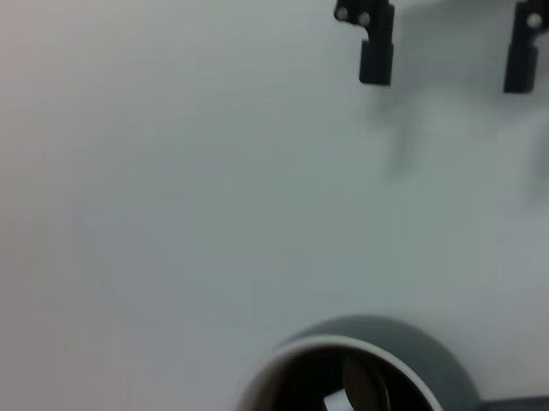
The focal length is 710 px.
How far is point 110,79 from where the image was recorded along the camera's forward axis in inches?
13.48

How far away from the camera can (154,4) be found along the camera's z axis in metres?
0.340

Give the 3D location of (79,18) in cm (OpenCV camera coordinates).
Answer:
(-9.7, -9.3, 35.4)

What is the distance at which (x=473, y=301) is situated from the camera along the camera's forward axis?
274mm

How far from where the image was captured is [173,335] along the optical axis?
31.5cm

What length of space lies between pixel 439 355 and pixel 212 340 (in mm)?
95

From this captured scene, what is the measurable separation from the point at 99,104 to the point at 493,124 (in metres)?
0.181

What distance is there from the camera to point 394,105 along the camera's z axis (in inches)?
11.59

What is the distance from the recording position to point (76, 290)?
0.335m

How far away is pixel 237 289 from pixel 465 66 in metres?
0.132

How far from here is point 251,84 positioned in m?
0.317

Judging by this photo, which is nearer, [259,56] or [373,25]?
[373,25]

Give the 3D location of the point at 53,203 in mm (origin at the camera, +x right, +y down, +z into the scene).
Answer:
(-107, -1, 345)

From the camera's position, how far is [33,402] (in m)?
0.338

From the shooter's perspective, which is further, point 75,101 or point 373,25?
point 75,101

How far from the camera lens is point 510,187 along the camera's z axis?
275 millimetres

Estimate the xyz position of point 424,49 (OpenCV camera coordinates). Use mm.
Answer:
(61, -64, 294)

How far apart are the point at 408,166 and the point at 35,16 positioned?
20.7 centimetres

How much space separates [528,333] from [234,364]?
0.118m

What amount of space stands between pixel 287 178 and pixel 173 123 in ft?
0.206

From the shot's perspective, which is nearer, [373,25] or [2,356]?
[373,25]
